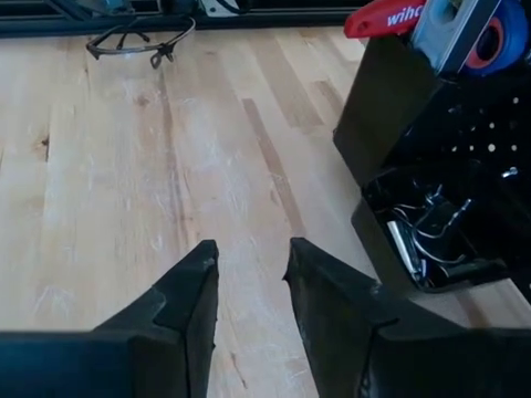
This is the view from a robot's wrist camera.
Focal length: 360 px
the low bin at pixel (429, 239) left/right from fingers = right: 15.2 cm
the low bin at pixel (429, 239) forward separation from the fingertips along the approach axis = 15.0 cm
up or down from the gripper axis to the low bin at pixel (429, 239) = down
